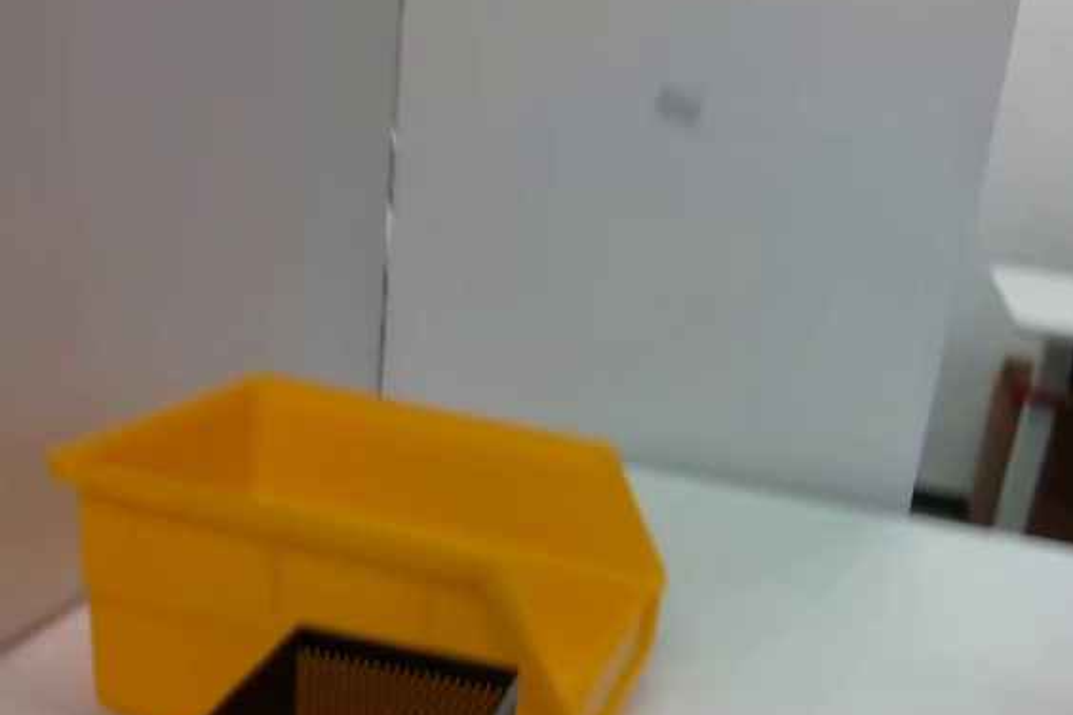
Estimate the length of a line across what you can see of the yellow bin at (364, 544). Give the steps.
Real size ≈ 24.1 cm
Opposite edges: (80, 533), (649, 652)
Size in the image = √((649 − 80)² + (652 − 533)²) = 581 px
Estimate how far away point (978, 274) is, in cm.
269.2
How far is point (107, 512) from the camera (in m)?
0.44
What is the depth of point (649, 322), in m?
0.82
